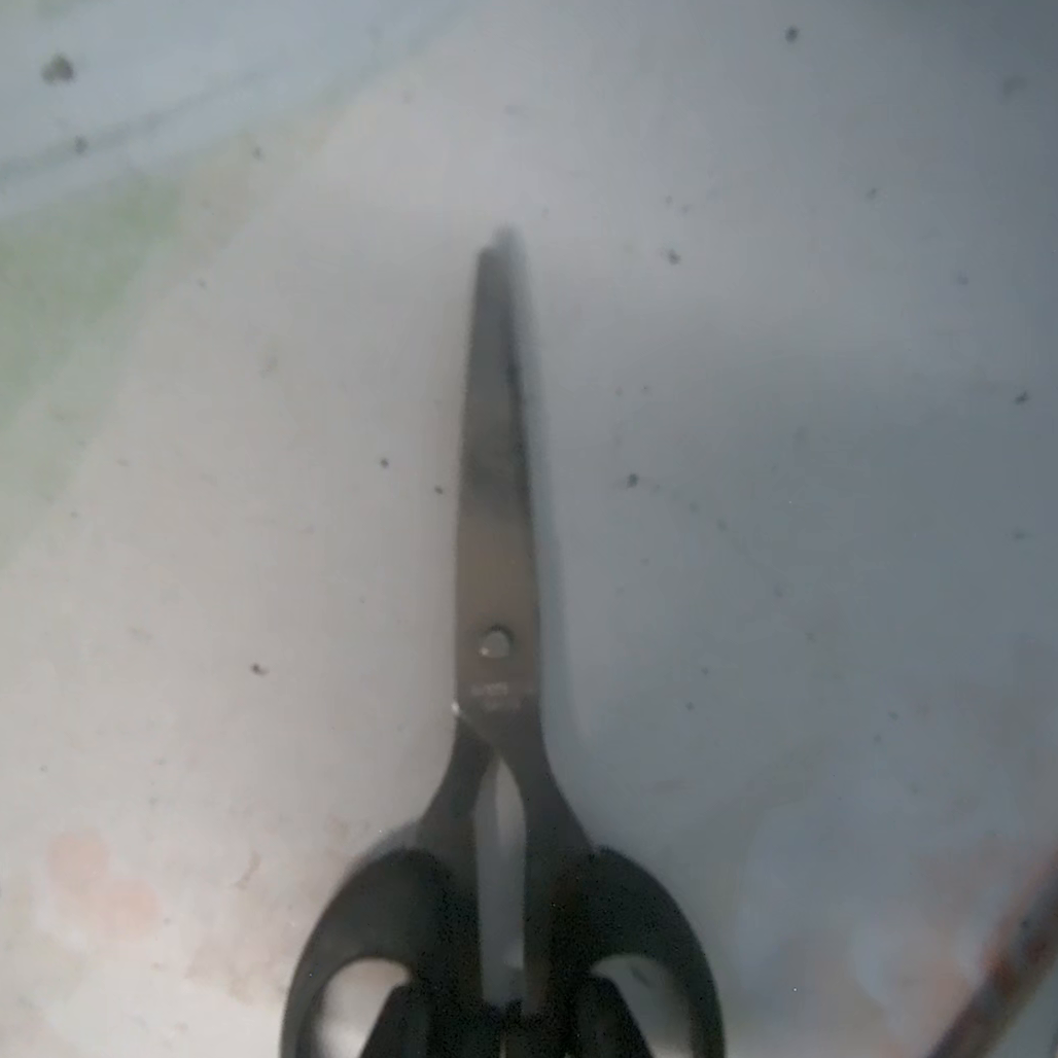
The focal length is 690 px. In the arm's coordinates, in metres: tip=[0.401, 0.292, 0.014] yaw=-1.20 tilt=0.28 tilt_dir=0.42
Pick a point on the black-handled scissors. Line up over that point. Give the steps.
Black-handled scissors: at (602, 910)
Going straight down, the gripper lands at: (484, 1002)
Error right in the image ≈ 0.016 m
Error up in the image ≈ 0.015 m
Image right, in the arm's axes = (cos(yaw), sin(yaw)) = (cos(-1.20), sin(-1.20)) = (0.362, -0.932)
Image up, in the arm's axes = (-sin(yaw), cos(yaw)) = (0.932, 0.362)
Move = error right × image right + error up × image up = 0.016 × (0.362, -0.932) + 0.015 × (0.932, 0.362) = (0.020, -0.009) m
Goal = tip + move = (0.401, 0.292) + (0.020, -0.009) = (0.421, 0.283) m
Length of the move = √(0.020² + (-0.009)²) = 0.022 m
Lined up before moving (within 0.02 m)? 0.022 ≥ 0.02, so no
